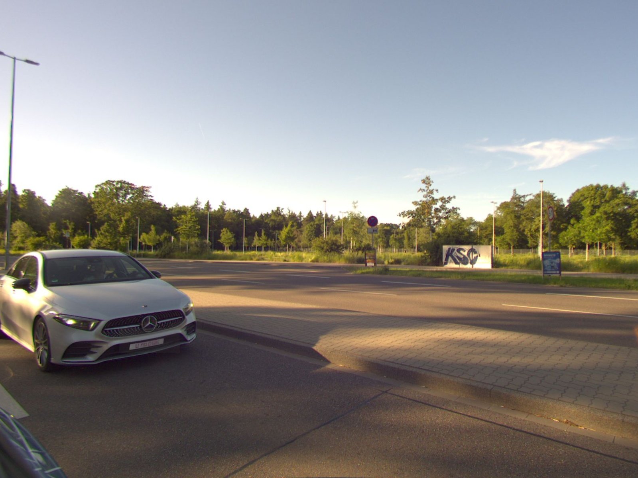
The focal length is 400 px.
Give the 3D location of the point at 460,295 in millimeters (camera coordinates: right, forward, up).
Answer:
(4136, 11393, -1598)

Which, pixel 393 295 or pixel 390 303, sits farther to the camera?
pixel 393 295

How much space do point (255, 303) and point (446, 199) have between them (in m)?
22.0

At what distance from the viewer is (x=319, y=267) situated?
89.4ft

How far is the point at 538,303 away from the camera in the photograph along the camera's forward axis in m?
9.61

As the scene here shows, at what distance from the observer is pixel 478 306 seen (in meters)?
8.95

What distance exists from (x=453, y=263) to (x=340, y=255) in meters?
10.8

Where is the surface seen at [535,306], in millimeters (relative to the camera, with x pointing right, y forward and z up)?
(5007, 8994, -1517)

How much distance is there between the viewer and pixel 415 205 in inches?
1139

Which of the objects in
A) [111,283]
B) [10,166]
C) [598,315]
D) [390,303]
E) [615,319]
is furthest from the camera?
[10,166]

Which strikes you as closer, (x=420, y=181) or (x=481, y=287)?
(x=481, y=287)

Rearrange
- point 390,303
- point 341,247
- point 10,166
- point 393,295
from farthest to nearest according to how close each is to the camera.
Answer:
point 341,247
point 10,166
point 393,295
point 390,303

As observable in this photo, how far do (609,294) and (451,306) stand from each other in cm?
583

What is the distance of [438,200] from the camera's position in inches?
1118

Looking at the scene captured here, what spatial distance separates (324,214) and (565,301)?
164ft

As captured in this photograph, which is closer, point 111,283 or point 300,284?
point 111,283

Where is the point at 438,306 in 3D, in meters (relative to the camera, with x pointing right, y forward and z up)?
(2.76, 9.09, -1.52)

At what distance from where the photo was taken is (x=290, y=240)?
63.8 meters

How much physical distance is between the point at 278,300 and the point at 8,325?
566 centimetres

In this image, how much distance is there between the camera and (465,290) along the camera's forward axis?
1265 cm

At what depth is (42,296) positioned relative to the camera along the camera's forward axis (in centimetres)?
535

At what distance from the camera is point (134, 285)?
6.20 m

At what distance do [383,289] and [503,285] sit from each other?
517 centimetres
